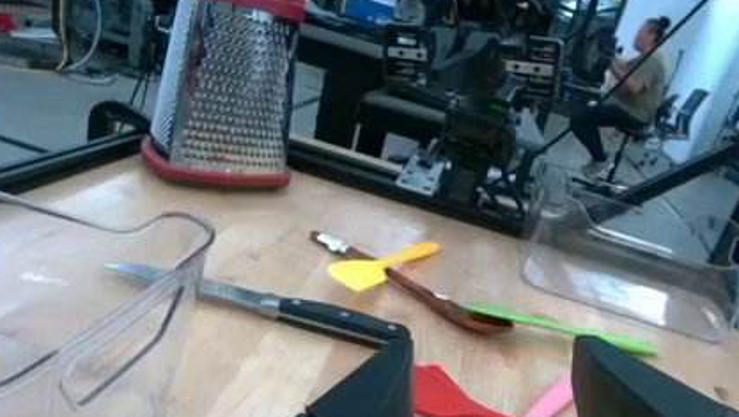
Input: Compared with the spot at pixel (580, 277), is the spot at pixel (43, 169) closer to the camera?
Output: yes
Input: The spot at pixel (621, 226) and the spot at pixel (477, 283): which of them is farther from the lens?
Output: the spot at pixel (621, 226)
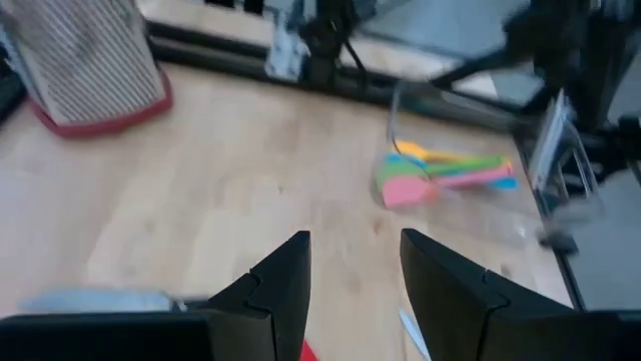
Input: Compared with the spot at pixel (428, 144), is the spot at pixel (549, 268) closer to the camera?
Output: yes
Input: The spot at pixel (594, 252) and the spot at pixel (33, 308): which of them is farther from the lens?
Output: the spot at pixel (594, 252)
